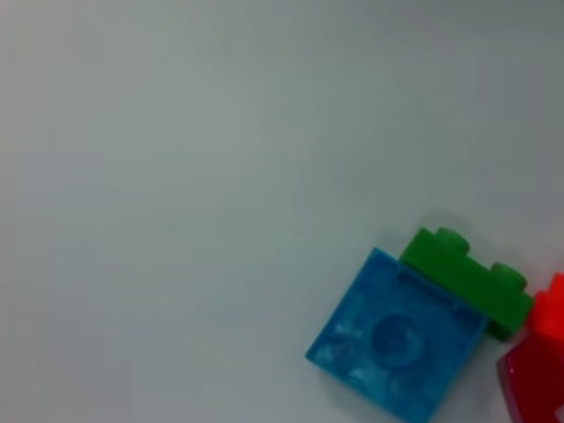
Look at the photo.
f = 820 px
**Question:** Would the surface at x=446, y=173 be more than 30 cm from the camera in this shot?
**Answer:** no

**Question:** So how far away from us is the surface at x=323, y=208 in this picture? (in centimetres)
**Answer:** roughly 21.6 cm

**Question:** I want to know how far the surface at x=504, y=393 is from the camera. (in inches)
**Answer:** roughly 7.8 in

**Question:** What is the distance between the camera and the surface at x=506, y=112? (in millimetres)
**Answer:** roughly 220 mm

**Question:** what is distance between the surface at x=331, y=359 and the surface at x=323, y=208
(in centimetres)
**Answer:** roughly 4.2 cm

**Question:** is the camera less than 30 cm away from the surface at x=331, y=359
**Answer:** yes

